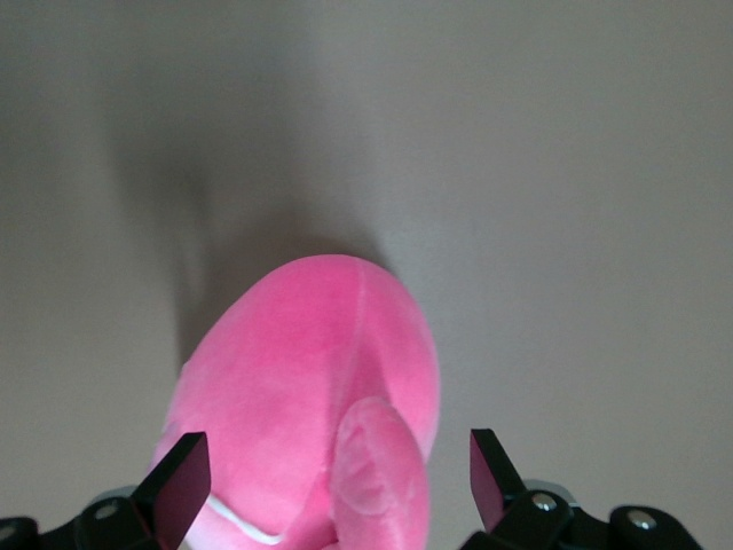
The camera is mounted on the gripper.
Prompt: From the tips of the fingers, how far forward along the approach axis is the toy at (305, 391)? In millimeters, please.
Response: Approx. 18 millimeters.

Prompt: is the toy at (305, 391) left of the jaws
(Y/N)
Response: Y.

